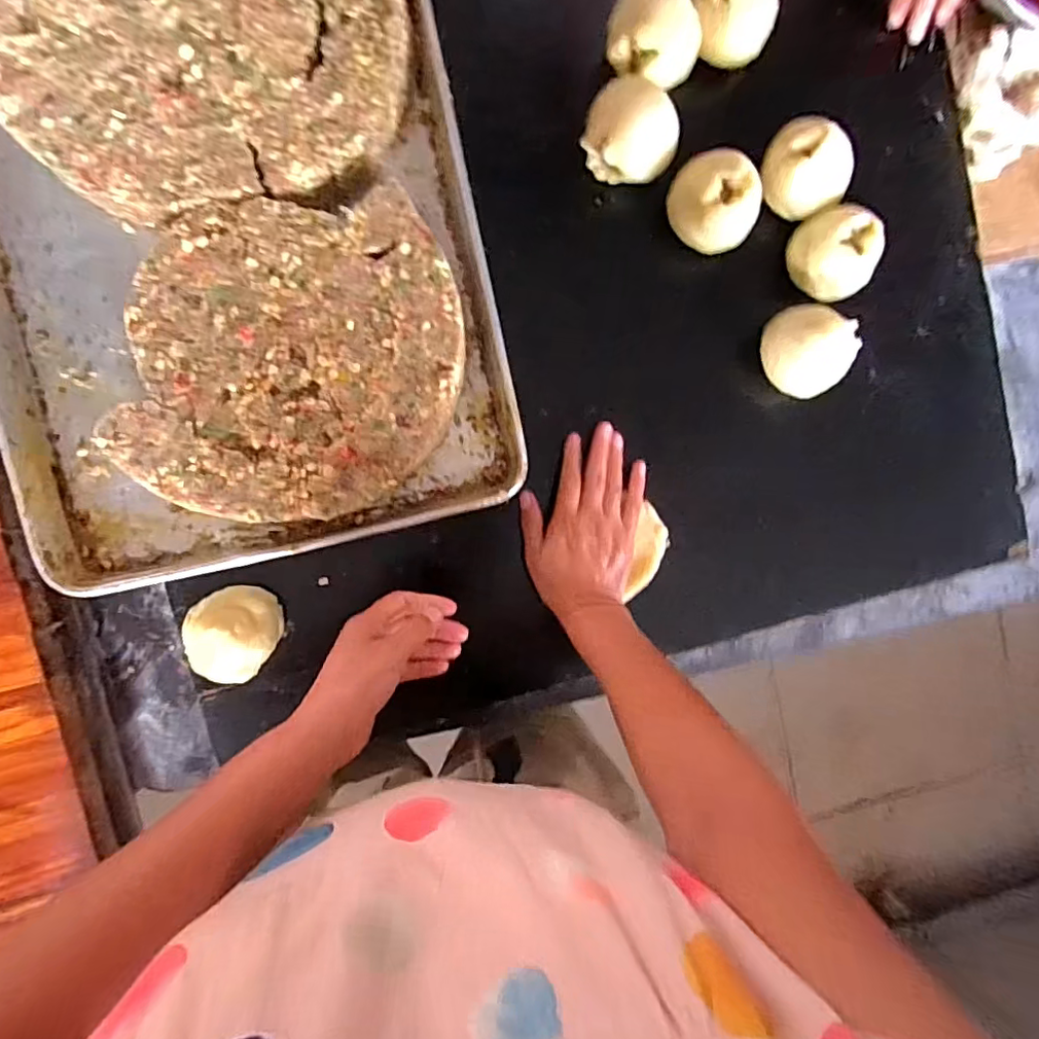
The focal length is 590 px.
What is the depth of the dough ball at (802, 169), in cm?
52.9
